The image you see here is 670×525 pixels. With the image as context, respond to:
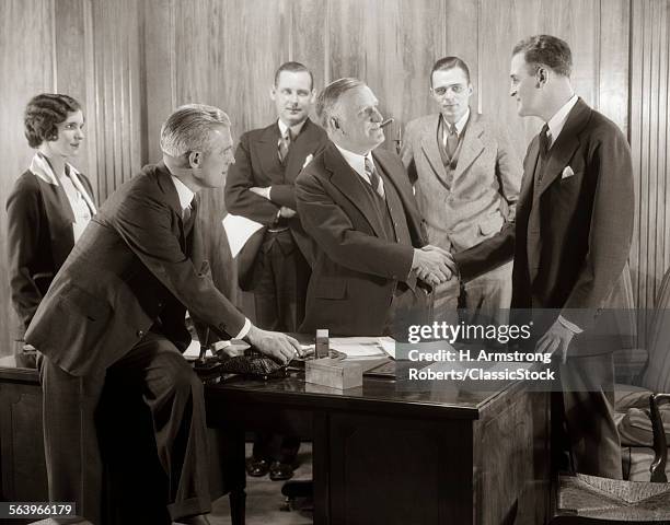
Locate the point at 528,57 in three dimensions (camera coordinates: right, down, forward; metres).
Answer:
(0.94, -1.00, 3.86)

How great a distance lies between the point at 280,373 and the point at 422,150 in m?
1.65

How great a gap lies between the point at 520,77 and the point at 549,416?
5.45 feet

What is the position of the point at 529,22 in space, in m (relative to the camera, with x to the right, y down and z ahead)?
(0.94, -1.17, 3.86)

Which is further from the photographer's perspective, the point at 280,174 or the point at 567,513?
the point at 280,174

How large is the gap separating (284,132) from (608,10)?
1748 mm

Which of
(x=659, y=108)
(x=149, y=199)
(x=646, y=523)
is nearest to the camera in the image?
(x=646, y=523)

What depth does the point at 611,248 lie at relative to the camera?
3.68 metres

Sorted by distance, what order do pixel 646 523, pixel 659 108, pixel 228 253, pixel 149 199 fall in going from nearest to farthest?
pixel 646 523 < pixel 149 199 < pixel 659 108 < pixel 228 253

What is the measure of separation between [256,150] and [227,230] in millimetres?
500

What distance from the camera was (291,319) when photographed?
14.4 feet

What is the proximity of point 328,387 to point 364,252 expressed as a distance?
4.86ft

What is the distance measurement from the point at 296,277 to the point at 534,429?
173 cm

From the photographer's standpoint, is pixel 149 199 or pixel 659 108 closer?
pixel 149 199

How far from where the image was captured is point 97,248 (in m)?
2.96

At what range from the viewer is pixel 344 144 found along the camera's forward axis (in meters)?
4.18

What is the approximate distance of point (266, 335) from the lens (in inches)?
119

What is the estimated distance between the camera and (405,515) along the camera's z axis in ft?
8.29

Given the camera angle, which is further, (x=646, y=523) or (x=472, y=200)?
(x=472, y=200)

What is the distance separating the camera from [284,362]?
298 cm

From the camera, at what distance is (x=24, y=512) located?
10.2ft

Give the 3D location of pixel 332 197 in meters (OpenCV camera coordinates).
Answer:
(-0.01, -0.34, 4.18)

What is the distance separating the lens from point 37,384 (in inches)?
123
